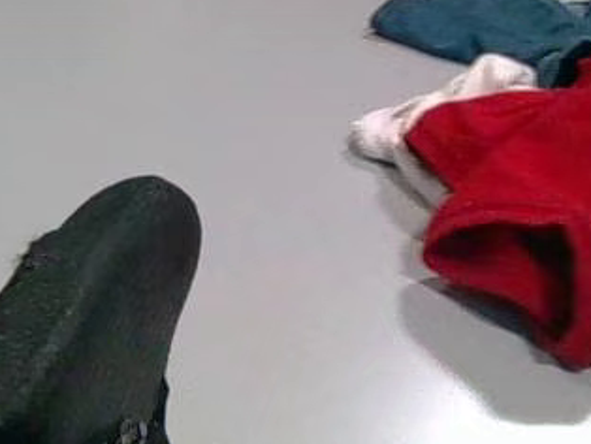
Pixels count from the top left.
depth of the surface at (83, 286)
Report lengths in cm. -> 7.4
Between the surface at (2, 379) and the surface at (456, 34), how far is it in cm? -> 51.6
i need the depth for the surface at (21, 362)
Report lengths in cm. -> 6.6
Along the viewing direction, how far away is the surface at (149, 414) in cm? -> 9.3
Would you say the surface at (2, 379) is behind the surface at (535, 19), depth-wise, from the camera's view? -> no
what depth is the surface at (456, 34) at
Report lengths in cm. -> 53.9
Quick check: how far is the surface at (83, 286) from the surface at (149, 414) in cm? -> 2.5
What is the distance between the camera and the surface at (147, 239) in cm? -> 8.6
